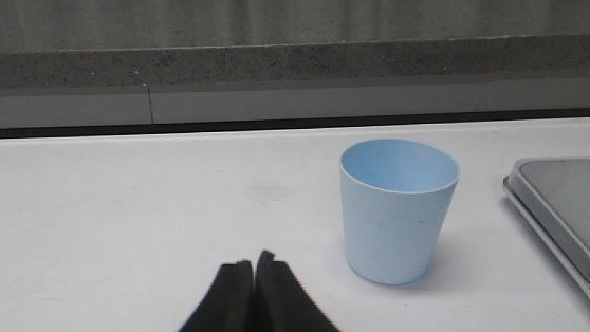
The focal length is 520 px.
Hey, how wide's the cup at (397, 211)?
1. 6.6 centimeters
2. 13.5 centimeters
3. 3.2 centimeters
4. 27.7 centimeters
1
